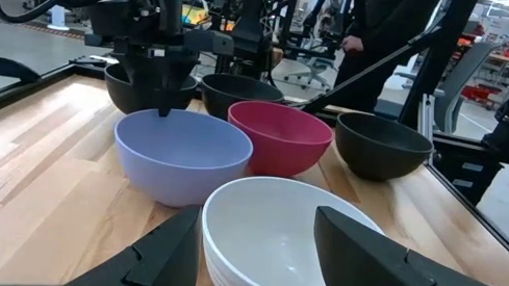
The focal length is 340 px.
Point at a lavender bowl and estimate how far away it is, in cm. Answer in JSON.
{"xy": [185, 151], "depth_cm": 44.8}
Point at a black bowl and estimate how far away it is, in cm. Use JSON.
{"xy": [384, 150], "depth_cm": 47.5}
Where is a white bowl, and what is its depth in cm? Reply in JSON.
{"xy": [257, 217], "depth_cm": 32.6}
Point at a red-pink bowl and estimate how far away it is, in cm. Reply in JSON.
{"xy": [285, 151], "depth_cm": 42.8}
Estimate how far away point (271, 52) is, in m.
0.67
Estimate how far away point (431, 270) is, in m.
0.07
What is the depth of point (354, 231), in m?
0.09
